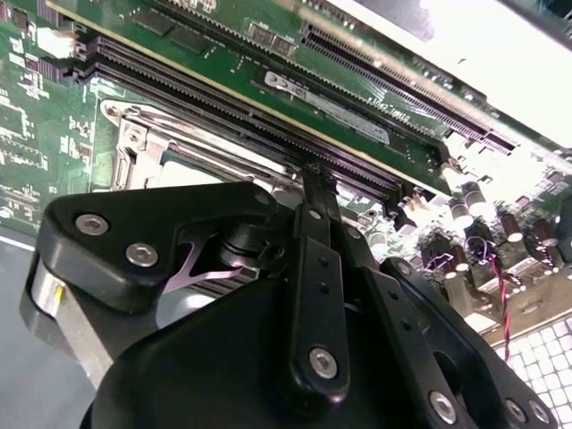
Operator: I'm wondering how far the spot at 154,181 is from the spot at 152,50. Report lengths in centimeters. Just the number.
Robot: 8.0
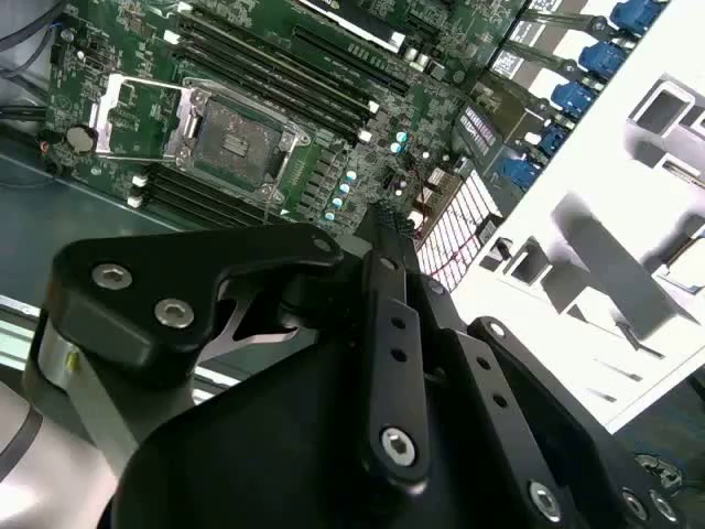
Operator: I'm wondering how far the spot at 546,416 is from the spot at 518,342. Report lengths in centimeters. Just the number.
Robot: 2.3
